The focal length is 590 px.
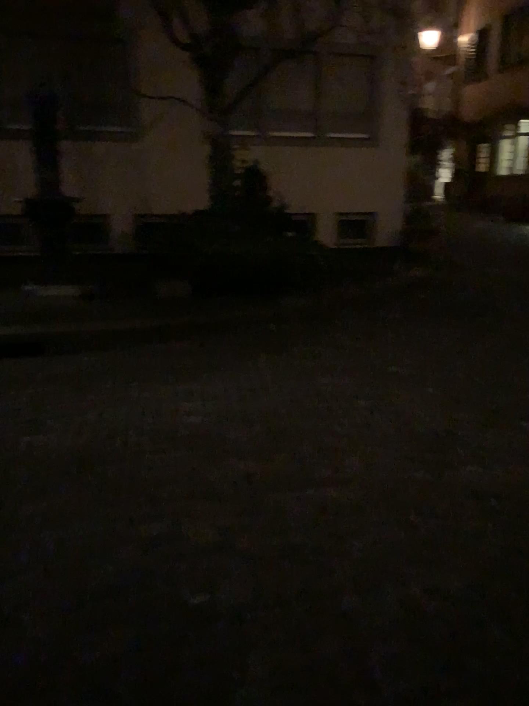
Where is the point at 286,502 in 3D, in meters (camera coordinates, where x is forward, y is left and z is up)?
(2.52, -0.10, -0.67)

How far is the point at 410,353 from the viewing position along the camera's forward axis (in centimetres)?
464

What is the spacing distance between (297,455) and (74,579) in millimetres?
1273

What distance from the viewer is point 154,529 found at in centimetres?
231

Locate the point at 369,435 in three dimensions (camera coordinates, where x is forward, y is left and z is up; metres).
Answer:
(3.18, -0.57, -0.49)

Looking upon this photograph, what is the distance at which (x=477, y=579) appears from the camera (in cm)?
204

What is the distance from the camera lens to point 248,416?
135 inches

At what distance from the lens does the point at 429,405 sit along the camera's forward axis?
11.8ft

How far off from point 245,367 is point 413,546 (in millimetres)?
2296

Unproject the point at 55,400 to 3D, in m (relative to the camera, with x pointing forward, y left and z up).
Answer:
(3.66, 1.30, -0.34)

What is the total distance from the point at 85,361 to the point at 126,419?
1.27m

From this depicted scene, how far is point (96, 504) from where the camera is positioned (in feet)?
8.12

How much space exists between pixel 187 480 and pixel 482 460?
1.45 metres

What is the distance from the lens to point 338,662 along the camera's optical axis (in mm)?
1688

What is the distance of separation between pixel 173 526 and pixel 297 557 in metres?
0.52

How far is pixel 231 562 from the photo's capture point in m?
2.11

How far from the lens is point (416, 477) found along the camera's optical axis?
2742mm
